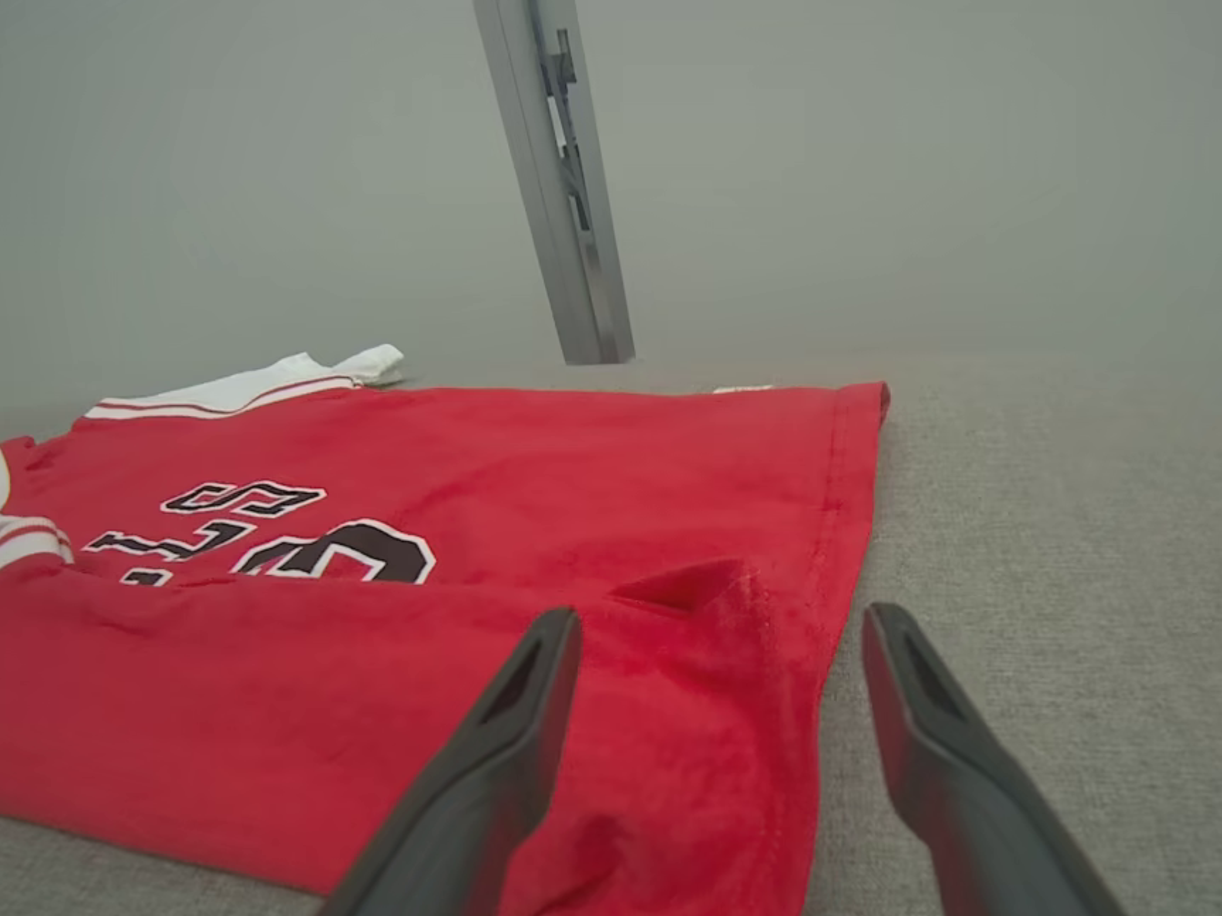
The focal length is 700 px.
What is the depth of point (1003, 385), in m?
0.318
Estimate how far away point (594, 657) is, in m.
0.181
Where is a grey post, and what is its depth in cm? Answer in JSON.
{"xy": [558, 184], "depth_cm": 60.6}
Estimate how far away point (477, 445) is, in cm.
29.6
